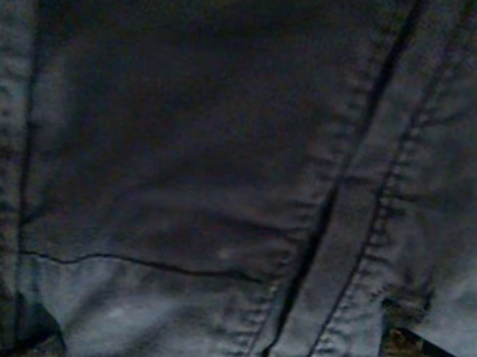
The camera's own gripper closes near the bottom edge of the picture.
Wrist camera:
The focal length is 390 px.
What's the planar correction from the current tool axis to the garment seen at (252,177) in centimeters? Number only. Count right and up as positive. (0.8, 3.9)
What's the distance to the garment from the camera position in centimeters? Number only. 9.2
